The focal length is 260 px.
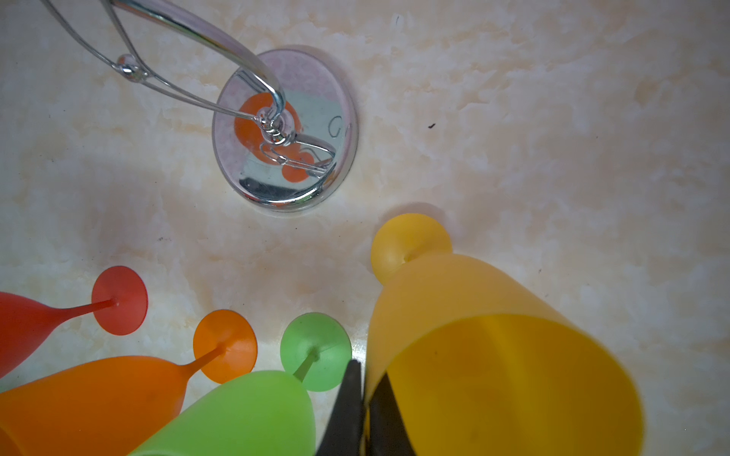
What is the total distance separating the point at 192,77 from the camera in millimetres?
278

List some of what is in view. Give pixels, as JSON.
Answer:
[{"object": "mostly covered yellow glass", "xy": [473, 284]}]

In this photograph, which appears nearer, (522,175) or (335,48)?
(522,175)

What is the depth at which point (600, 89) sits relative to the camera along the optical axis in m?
0.220

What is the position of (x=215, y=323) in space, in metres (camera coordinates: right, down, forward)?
(-0.159, 0.094, 0.275)

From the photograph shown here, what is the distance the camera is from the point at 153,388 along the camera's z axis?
6.54 inches

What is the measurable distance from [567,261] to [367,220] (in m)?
0.181

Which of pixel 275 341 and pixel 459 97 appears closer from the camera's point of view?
pixel 459 97

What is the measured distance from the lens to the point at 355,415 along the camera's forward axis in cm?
6.7

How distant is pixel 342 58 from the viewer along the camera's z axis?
9.96 inches

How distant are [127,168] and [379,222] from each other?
0.294 meters

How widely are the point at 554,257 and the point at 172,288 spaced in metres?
0.389

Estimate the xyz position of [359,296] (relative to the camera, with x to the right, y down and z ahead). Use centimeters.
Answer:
(-0.3, 6.2, 25.3)

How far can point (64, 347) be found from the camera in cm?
30.7

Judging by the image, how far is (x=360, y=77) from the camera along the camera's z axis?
251 mm

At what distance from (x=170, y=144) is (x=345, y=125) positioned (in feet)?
0.664

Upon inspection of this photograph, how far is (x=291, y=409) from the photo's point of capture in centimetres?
14.1

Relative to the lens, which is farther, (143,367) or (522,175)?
(522,175)
